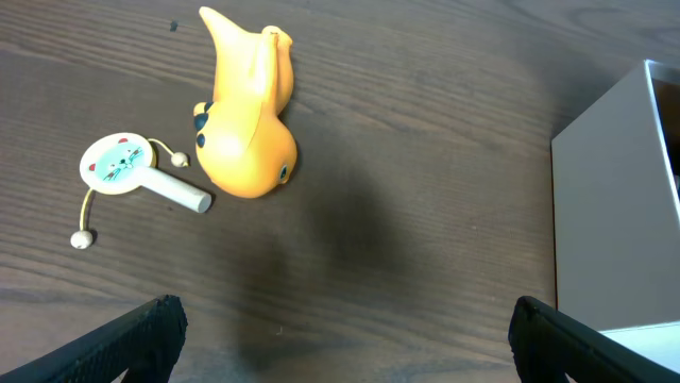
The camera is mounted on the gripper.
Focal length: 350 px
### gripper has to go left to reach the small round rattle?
Yes.

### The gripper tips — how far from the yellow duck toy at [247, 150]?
~5.7 in.

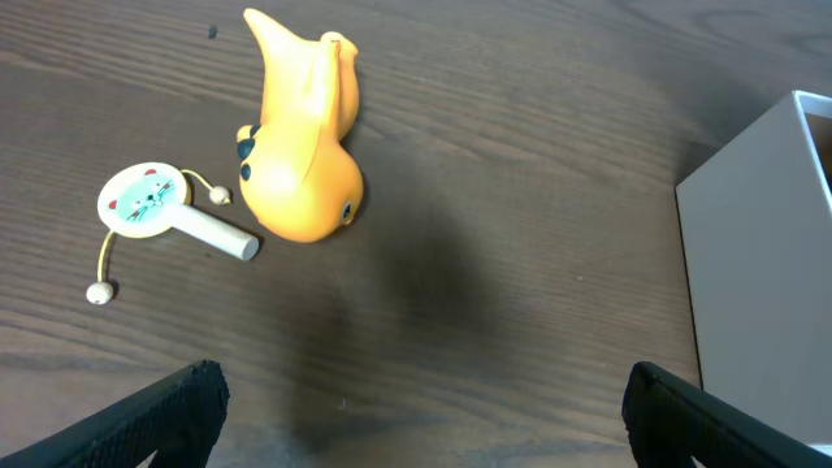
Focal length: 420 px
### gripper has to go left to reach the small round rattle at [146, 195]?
Yes.

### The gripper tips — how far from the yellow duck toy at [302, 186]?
~5.7 in.

